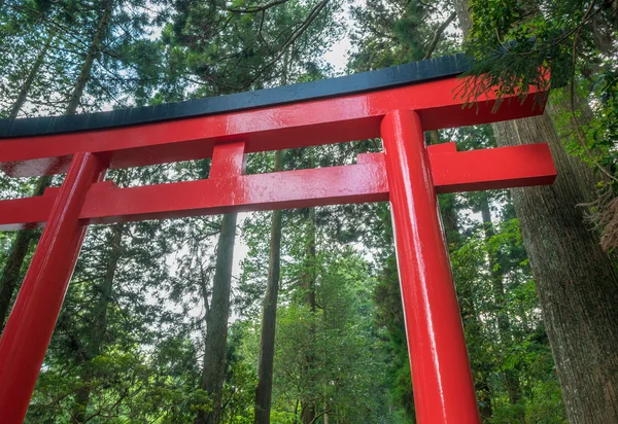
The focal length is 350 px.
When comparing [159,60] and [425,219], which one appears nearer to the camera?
[425,219]

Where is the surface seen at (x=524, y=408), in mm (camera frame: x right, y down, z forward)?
(3634, 3304, 5879)

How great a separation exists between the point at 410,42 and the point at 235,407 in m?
6.96

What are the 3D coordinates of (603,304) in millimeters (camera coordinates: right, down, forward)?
(1931, 605, 2293)

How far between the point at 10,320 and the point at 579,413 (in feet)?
11.9

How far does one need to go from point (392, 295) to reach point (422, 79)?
808cm

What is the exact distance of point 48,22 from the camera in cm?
684

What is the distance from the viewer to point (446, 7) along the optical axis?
22.3 ft

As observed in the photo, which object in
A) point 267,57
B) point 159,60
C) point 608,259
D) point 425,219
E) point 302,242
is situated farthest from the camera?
point 302,242

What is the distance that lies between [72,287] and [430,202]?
26.8 feet

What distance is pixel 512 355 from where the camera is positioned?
5.84 m

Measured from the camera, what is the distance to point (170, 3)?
605 cm

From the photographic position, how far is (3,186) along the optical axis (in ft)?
27.3

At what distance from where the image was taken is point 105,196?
2.67m

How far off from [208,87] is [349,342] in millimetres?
7499

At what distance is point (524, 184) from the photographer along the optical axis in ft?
7.07

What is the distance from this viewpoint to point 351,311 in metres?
13.0

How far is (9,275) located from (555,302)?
22.7 ft

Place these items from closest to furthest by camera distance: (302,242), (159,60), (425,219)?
(425,219) → (159,60) → (302,242)

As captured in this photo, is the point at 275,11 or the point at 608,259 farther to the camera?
the point at 275,11

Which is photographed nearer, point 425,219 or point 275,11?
point 425,219

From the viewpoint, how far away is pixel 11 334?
2172 millimetres

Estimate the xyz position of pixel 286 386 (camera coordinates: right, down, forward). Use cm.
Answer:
(-59, 462, 923)
